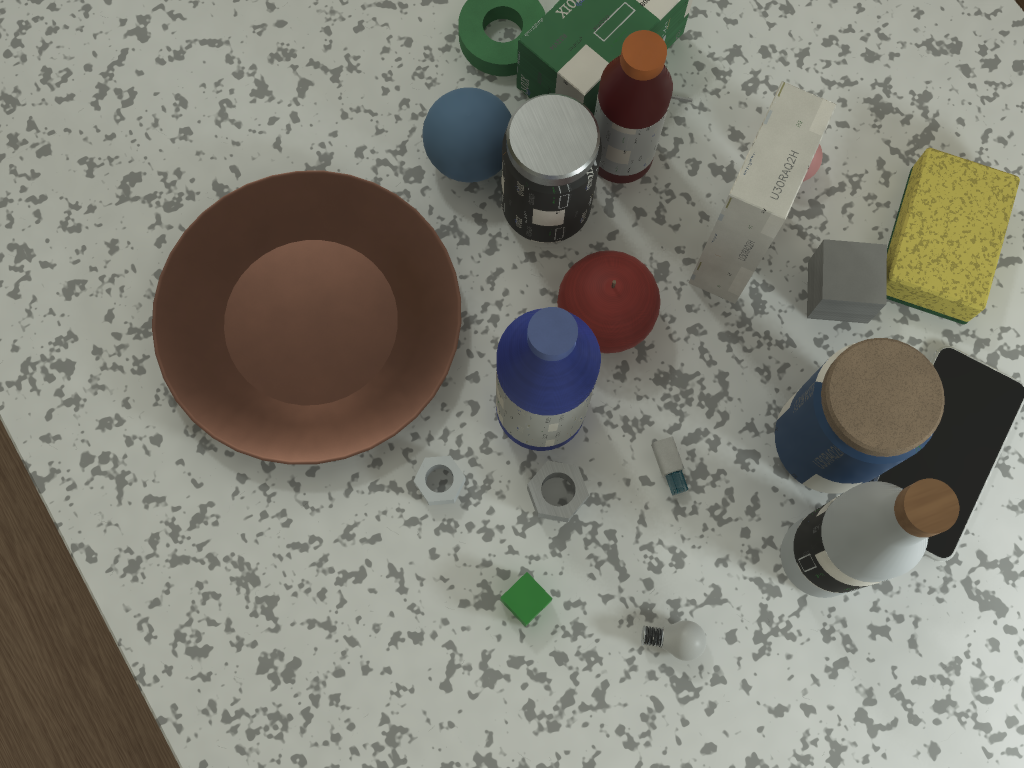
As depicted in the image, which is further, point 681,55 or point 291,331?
point 681,55

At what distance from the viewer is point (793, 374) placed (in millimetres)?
925

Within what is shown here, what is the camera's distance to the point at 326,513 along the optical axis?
2.934 ft

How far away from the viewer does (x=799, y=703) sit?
865mm

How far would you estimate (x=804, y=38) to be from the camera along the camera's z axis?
99.6cm

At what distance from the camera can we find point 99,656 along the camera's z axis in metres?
1.631

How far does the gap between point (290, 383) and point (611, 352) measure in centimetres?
23.8

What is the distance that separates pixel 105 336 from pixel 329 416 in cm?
18.2

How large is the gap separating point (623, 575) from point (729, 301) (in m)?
0.224

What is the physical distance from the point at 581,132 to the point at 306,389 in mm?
275

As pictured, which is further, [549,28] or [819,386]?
[549,28]

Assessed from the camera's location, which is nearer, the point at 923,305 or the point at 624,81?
the point at 624,81

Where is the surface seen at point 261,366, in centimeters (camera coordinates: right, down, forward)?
(-18.6, -1.3, 91.7)

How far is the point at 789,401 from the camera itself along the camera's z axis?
88.8 centimetres

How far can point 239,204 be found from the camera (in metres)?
0.932

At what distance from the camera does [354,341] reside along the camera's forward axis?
923 mm

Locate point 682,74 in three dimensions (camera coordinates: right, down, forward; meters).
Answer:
(0.136, -0.247, 0.987)

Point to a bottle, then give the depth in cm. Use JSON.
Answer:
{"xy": [545, 377], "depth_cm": 75.7}
